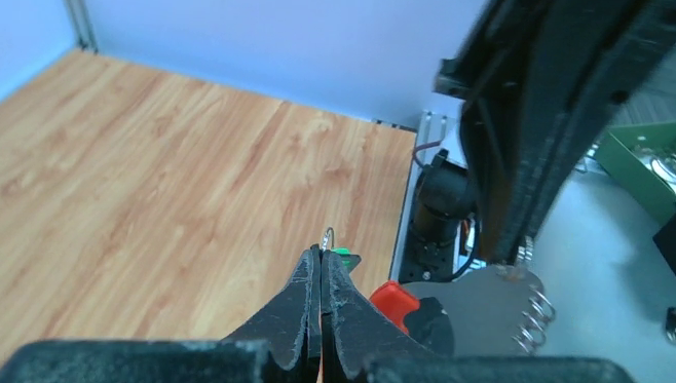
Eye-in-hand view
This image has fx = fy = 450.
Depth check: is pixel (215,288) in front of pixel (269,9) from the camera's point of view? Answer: Yes
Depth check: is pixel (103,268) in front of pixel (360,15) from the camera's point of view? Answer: Yes
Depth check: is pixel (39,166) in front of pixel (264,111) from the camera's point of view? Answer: Yes
